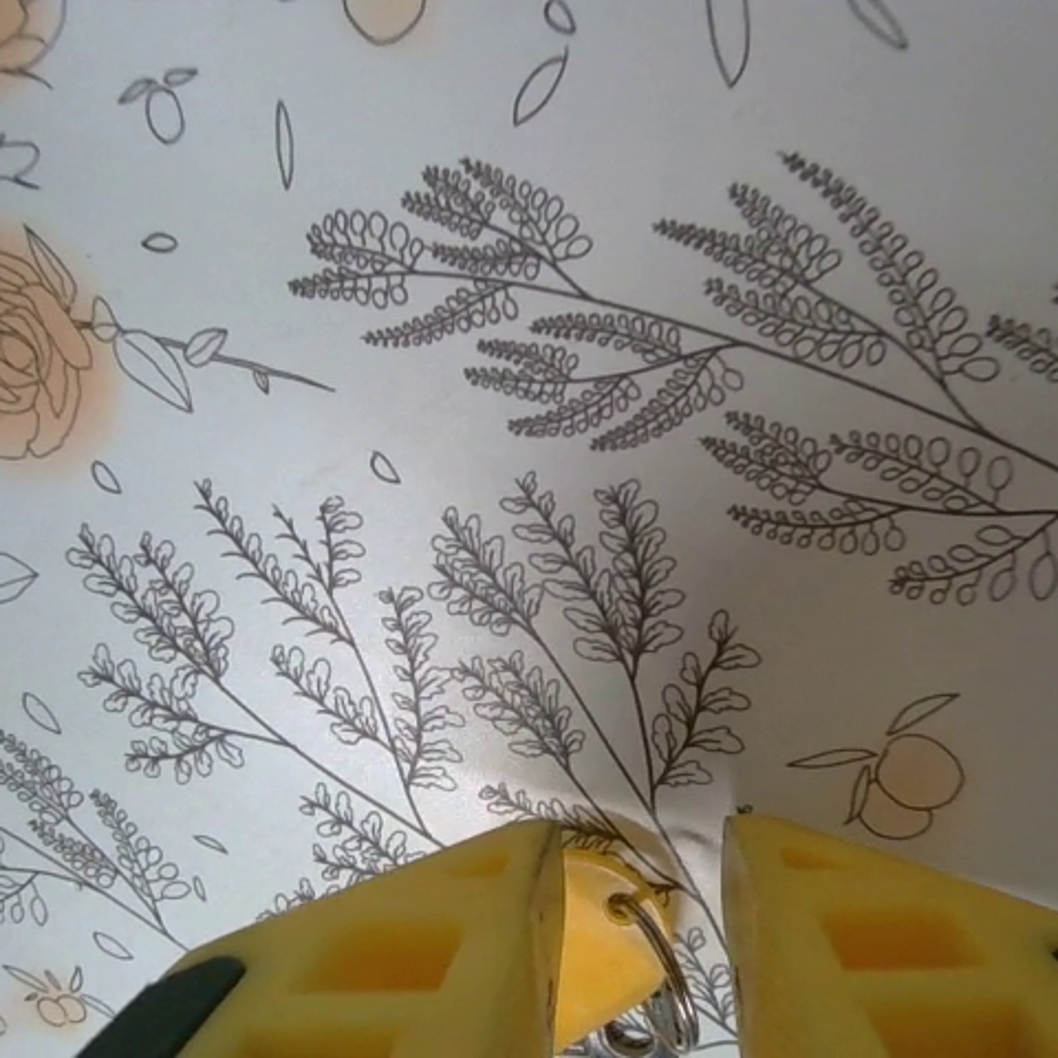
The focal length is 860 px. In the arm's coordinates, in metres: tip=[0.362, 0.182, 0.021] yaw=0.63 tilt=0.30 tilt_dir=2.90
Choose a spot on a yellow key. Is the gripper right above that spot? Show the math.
Yellow key: at (609, 975)
Going straight down, the gripper lands at: (657, 812)
Offset right in the image ~ -0.005 m
Offset up in the image ~ -0.021 m
Image right, in the arm's axes = (cos(yaw), sin(yaw)) = (cos(0.63), sin(0.63)) = (0.808, 0.589)
Image up, in the arm's axes = (-sin(yaw), cos(yaw)) = (-0.589, 0.808)
Move = offset right * image right + offset up * image up = -0.005 * (0.808, 0.589) + (-0.021) * (-0.589, 0.808) = (0.008, -0.020) m
Goal = tip + move = (0.362, 0.182) + (0.008, -0.020) = (0.370, 0.162) m
Distance to move = sqrt(0.008**2 + (-0.020)**2) = 0.022 m
Lined up (within 0.02 m)? 0.022 >= 0.02, so no
